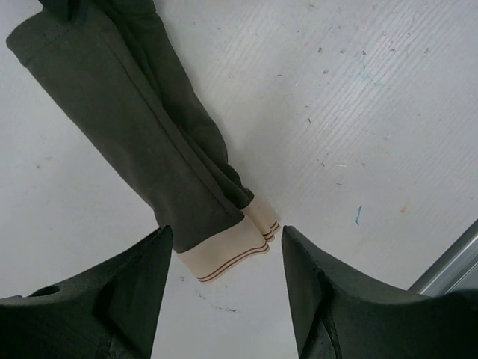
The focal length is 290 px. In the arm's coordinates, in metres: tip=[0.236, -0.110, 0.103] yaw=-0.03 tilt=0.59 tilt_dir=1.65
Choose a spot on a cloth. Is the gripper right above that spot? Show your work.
Cloth: at (107, 65)
Where the gripper would land: (237, 193)
Error right in the image ≈ -0.084 m
Error up in the image ≈ 0.086 m
Image right, in the arm's axes = (cos(yaw), sin(yaw)) = (cos(-0.03), sin(-0.03)) = (1.000, -0.030)
Image up, in the arm's axes = (-sin(yaw), cos(yaw)) = (0.030, 1.000)
Move = error right × image right + error up × image up = -0.084 × (1.000, -0.030) + 0.086 × (0.030, 1.000) = (-0.081, 0.089) m
Target = tip + move = (0.236, -0.110) + (-0.081, 0.089) = (0.155, -0.021) m
Distance to move = √((-0.081)² + 0.089²) = 0.120 m
Lined up (within 0.02 m)? 0.120 ≥ 0.02, so no
